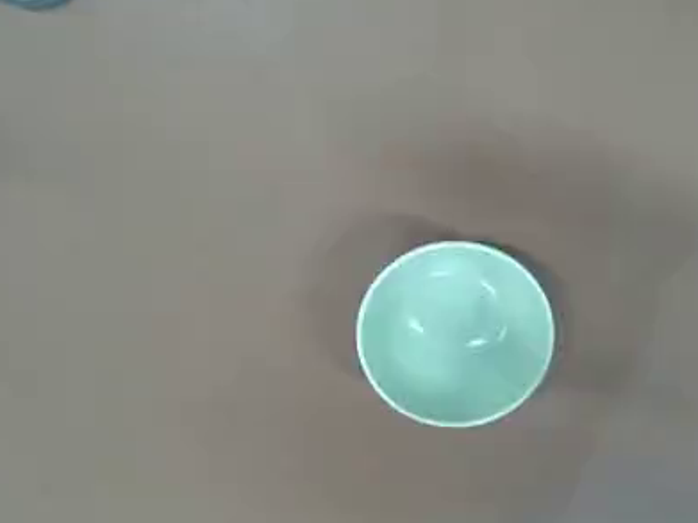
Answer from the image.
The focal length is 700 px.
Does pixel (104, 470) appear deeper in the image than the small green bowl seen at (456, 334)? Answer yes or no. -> yes
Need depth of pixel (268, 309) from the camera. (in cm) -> 48.4 centimetres
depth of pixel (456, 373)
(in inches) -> 17.7 inches
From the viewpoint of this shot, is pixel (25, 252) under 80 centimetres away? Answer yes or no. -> yes
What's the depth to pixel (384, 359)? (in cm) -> 44.4 centimetres
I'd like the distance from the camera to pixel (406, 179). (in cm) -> 45.1 centimetres
